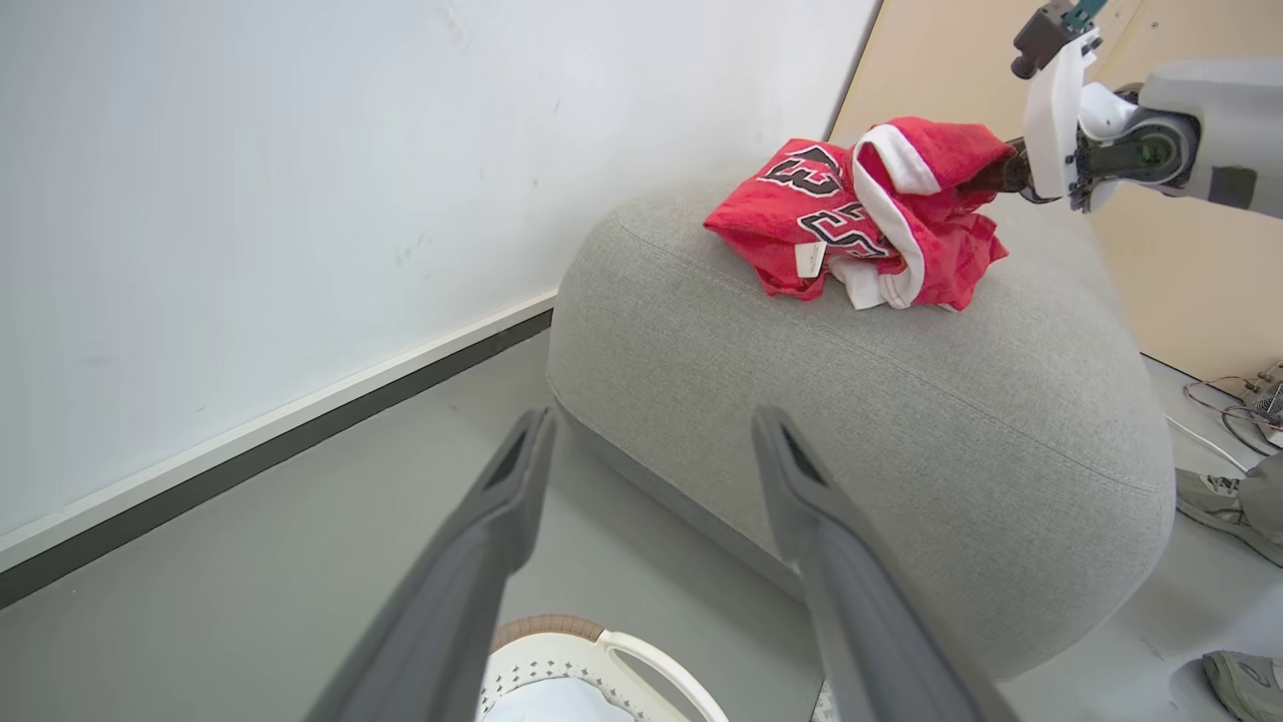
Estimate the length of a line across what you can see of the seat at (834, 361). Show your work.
Real size ≈ 51.6 cm
Endpoints: (574, 256), (1172, 498)
Size in the image = √((1172 - 574)² + (498 - 256)²) = 645 px
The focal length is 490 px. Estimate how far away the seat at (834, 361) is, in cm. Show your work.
Distance = focal length × real size / size in the image = 490 × 51.6 / 645 = 39.2 cm
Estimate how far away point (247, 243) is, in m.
0.413
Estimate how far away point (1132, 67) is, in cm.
102.4
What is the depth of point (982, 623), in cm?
37.1
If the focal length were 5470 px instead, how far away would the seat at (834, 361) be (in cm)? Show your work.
Distance = focal length × real size / size in the image = 5470 × 51.6 / 645 = 437.6 cm
